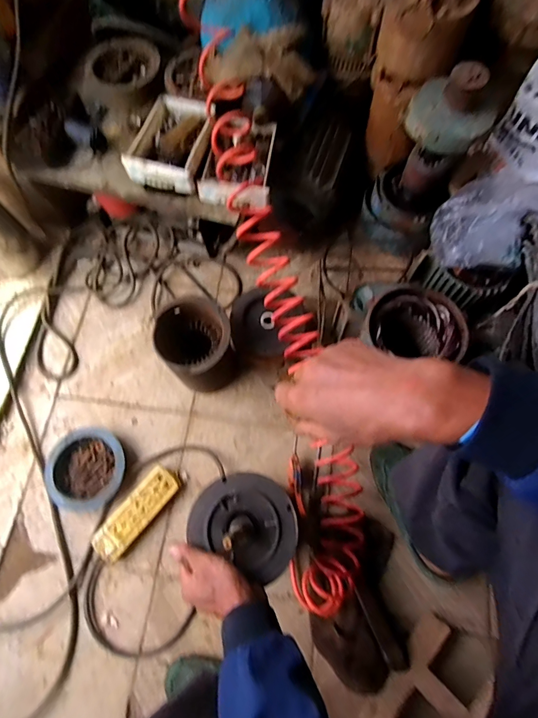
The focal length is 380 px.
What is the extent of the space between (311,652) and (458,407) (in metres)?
0.641

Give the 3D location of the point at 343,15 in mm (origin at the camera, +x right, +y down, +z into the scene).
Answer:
(150, -694, 779)

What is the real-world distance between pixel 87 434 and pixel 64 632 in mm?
360

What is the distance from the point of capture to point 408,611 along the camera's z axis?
2.285ft

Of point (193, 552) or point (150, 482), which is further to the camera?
point (150, 482)

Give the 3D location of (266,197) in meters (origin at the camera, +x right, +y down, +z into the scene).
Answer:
(-0.004, -0.292, 0.695)

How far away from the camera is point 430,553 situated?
2.008 ft

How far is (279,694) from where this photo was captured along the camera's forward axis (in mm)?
354

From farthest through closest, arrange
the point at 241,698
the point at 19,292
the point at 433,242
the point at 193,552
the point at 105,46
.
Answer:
the point at 19,292, the point at 105,46, the point at 433,242, the point at 193,552, the point at 241,698

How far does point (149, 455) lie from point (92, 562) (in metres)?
0.223

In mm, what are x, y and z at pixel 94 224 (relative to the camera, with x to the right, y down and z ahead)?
(-453, -350, 1000)

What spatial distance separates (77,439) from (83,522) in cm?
16.2

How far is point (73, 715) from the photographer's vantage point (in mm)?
673

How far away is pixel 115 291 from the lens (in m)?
0.928

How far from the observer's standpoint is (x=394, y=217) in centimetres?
85.1

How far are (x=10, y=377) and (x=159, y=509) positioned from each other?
1.488 ft

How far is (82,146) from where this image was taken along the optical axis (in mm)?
783

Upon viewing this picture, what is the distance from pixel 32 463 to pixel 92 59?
2.861ft

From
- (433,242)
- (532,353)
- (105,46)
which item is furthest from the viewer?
(105,46)

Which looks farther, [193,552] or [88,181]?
[88,181]

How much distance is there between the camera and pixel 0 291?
94.0 cm

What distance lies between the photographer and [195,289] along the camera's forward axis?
0.928m

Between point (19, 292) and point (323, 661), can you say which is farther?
point (19, 292)
